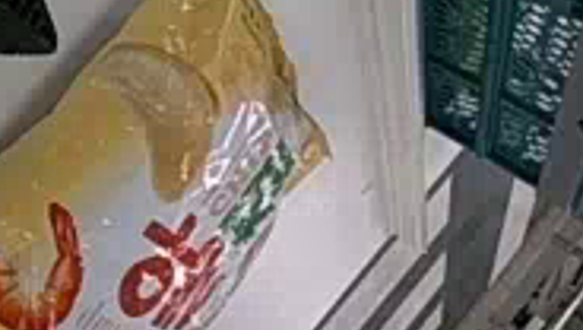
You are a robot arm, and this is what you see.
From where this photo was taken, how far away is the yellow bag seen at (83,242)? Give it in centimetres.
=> 25.9 cm
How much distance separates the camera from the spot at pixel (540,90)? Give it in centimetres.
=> 47.4 cm
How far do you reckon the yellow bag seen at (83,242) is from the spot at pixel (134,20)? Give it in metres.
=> 0.086 m
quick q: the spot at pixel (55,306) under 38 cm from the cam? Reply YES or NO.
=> YES
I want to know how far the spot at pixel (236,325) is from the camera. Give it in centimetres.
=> 54.4 cm
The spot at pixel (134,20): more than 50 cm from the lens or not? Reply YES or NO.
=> NO
